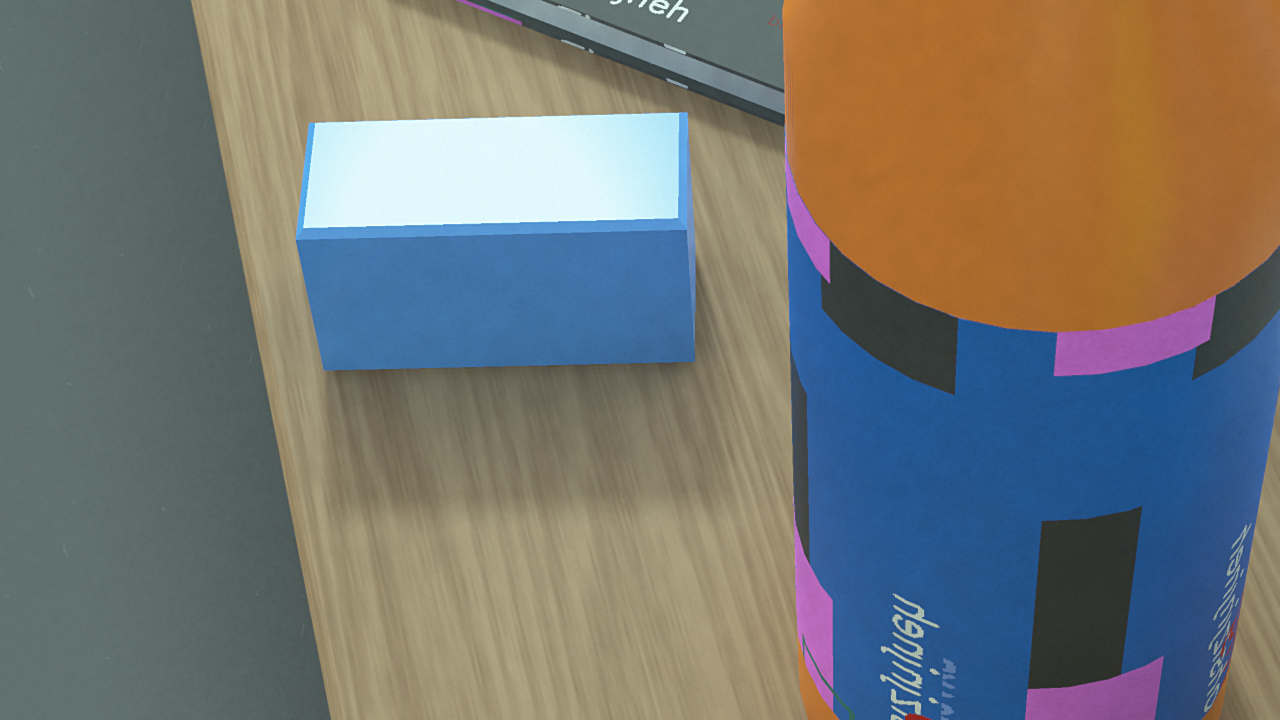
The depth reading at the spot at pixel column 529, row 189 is 0.485 metres.
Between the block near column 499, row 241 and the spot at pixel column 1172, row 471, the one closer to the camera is the spot at pixel column 1172, row 471.
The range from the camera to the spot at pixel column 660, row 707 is 0.464 metres.
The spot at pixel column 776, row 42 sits 0.541 metres from the camera.
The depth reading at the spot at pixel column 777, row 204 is 0.529 metres.
